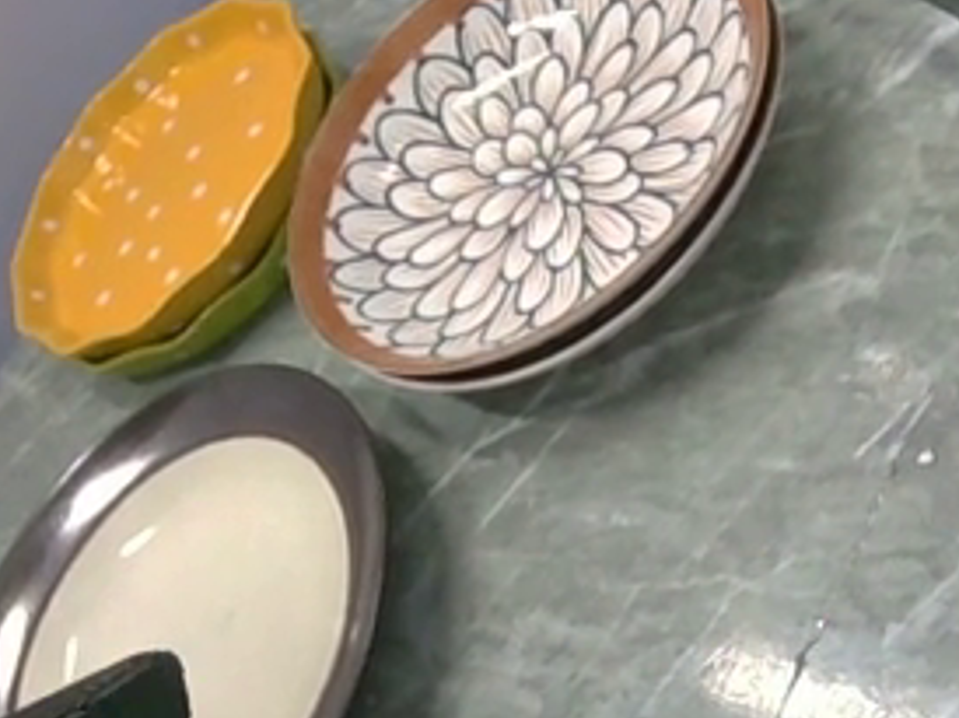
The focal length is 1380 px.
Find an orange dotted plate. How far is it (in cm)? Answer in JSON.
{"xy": [166, 187], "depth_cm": 66.1}
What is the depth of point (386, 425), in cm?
54.0
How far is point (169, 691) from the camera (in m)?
0.143
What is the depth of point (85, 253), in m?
0.674
